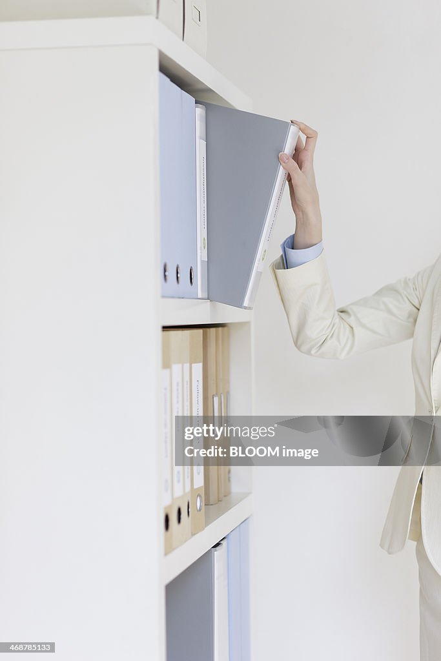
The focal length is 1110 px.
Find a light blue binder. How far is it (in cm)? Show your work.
Position in the image: (177, 190)
Edges: (163, 75), (179, 297)
Apparent size = sqrt((179 - 163)^2 + (297 - 75)^2) = 223 px
Actual size: about 31.8 cm
Distance = focal length * actual size / apparent size = 1110 * 31.8 / 223 = 158.3 cm
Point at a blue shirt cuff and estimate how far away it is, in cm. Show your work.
Position in the image: (299, 254)
Edges: (281, 254), (322, 250)
Apparent size = sqrt((322 - 281)^2 + (254 - 250)^2) = 41 px
Actual size: about 6.8 cm
Distance = focal length * actual size / apparent size = 1110 * 6.8 / 41 = 184.1 cm
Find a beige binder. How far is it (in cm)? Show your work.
Position in the image: (166, 440)
Edges: (166, 333), (168, 551)
Apparent size = sqrt((168 - 166)^2 + (551 - 333)^2) = 218 px
Actual size: about 30.2 cm
Distance = focal length * actual size / apparent size = 1110 * 30.2 / 218 = 153.8 cm
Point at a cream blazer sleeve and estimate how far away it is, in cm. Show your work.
Position in the image: (350, 318)
Edges: (283, 305), (416, 318)
Apparent size = sqrt((416 - 283)^2 + (318 - 305)^2) = 134 px
Actual size: about 23.2 cm
Distance = focal length * actual size / apparent size = 1110 * 23.2 / 134 = 192.2 cm
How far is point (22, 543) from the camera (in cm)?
148.5
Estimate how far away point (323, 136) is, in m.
2.37
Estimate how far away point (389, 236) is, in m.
2.35
